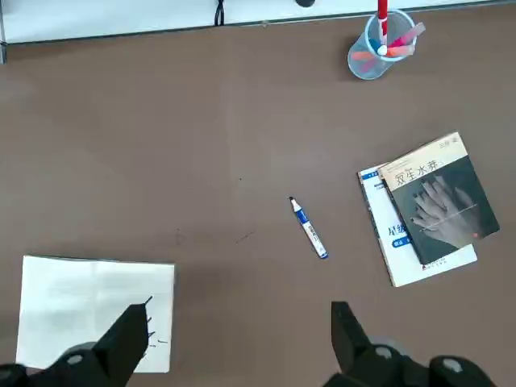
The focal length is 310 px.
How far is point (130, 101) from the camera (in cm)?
61.3
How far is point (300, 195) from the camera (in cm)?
61.8
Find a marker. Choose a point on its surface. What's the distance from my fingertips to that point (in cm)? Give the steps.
Where the fingertips would meet: at (241, 304), depth ≈ 15.6 cm
Marker: at (307, 226), depth ≈ 60.8 cm
Ahead = object depth - fingertip depth = 60.8 - 15.6 = 45.2 cm
Right of the fingertips ≈ 10.3 cm
Down from the fingertips ≈ 0.6 cm
Straight-line distance = √(ahead² + right² + down²) = √(45.2² + 10.3² + 0.6²) = 46.4 cm
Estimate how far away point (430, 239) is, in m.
0.601
